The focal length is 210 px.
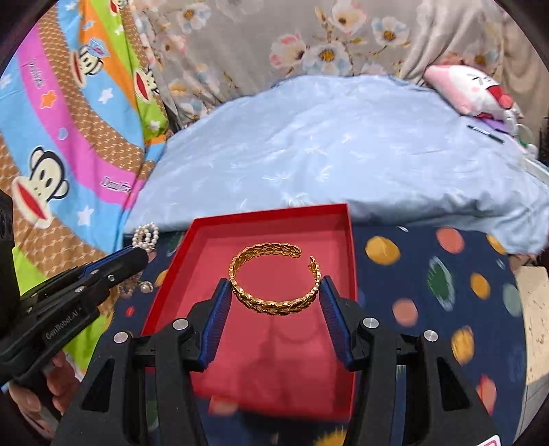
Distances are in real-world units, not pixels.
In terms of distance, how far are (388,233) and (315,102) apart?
60.4cm

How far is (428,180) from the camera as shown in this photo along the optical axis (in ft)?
0.89

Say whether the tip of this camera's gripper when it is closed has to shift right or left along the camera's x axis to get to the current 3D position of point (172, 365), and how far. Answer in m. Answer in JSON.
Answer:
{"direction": "left", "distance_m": 0.033}

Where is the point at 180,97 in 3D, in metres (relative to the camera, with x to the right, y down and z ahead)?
(-0.502, -0.703, 0.881)

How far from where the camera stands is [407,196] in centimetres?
26.8

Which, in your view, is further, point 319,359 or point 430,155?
point 430,155

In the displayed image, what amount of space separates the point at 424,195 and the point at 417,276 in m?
0.13

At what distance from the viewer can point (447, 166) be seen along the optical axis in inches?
11.13

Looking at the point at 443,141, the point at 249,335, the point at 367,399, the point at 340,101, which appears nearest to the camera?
the point at 367,399

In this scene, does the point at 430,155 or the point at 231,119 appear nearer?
the point at 430,155

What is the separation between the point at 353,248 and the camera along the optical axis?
0.21 m

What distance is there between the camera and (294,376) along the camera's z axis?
0.18m

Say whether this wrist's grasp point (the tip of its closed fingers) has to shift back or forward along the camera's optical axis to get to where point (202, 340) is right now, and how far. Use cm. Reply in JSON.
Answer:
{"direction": "back", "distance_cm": 6.3}

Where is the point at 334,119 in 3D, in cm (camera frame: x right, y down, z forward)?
(16.3, -30.9, 51.5)

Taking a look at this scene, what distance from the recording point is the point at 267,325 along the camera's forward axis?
230mm

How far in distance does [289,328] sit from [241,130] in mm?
583

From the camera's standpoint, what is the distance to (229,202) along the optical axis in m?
0.36

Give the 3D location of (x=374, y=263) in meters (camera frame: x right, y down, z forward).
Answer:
(0.125, 0.041, 0.247)

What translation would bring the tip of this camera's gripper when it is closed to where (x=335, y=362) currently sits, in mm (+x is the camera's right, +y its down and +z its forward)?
(60, 98, 52)

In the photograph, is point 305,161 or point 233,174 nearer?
point 305,161

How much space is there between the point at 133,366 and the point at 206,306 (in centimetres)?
4.4

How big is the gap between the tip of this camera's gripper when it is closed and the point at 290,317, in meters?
0.12

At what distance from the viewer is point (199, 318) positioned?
3.11 inches

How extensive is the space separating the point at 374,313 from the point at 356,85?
875mm

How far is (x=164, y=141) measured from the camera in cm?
72.4

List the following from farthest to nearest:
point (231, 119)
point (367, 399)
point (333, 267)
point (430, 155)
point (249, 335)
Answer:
point (231, 119), point (430, 155), point (333, 267), point (249, 335), point (367, 399)

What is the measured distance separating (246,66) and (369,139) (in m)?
0.75
